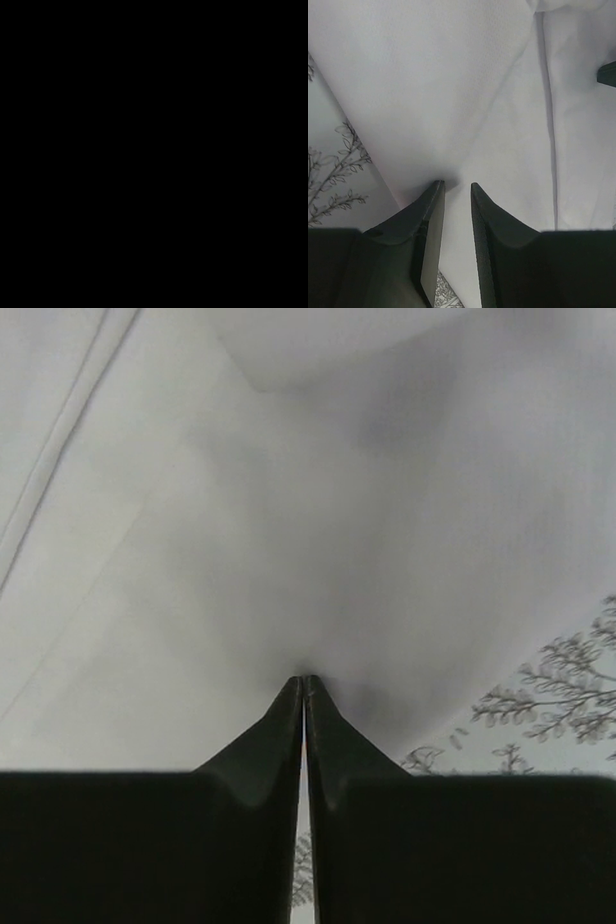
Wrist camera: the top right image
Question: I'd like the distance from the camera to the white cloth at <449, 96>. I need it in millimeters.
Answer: Roughly 133 millimeters.

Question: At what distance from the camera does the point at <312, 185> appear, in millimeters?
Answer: Roughly 111 millimeters.

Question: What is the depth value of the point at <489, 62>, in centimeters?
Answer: Roughly 13.8 centimeters.

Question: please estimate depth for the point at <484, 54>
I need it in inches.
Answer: Roughly 5.3 inches.

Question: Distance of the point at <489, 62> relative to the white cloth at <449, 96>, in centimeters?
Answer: Roughly 3.0 centimeters.

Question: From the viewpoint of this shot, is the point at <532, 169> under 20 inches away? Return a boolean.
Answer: True

